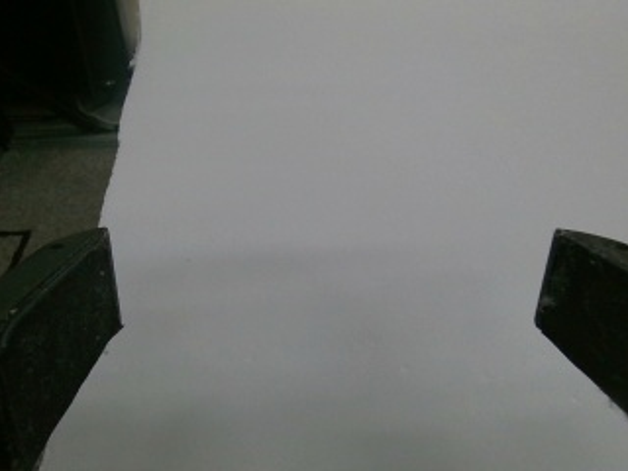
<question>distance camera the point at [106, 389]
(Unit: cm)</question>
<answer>15 centimetres</answer>
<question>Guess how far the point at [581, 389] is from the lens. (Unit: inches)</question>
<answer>7 inches</answer>
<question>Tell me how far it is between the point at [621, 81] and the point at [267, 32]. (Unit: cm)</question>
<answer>25 centimetres</answer>
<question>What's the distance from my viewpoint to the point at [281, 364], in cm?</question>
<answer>16 centimetres</answer>
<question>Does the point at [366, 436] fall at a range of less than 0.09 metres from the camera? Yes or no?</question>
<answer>no</answer>
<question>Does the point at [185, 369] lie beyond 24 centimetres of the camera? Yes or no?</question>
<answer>no</answer>
